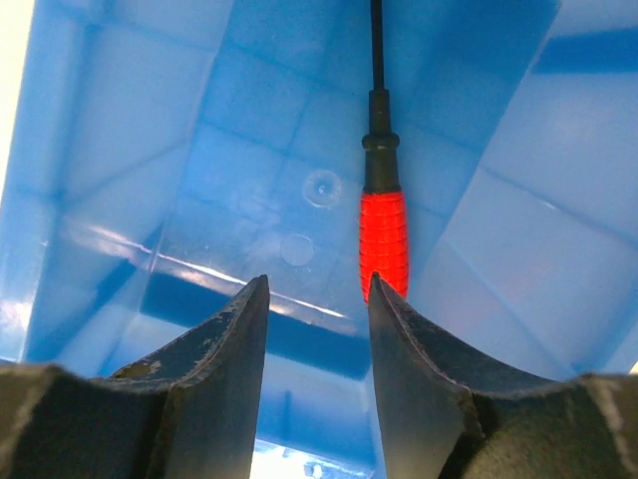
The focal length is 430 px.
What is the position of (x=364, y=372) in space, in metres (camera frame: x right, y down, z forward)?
(0.025, 0.074, 0.238)

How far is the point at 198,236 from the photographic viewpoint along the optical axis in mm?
205

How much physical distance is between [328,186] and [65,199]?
0.124 metres

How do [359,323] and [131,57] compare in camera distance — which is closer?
[131,57]

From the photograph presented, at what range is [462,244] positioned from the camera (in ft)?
0.629

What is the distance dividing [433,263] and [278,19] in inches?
5.11

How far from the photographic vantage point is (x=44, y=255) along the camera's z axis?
0.091 metres

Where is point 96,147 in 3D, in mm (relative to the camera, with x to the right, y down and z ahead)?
(-51, -21, 99)

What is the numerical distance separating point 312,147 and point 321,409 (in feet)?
0.418

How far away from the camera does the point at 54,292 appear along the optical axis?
0.104 metres

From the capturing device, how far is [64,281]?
0.107 m

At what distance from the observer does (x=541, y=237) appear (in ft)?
0.472

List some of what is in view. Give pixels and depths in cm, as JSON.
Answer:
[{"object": "screwdriver", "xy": [384, 239], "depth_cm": 19.9}]

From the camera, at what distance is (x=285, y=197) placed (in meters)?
0.201

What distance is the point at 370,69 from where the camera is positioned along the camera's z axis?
0.184 m

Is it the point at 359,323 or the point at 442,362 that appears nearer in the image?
the point at 442,362

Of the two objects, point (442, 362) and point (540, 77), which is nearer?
point (442, 362)

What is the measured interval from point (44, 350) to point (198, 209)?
0.329ft
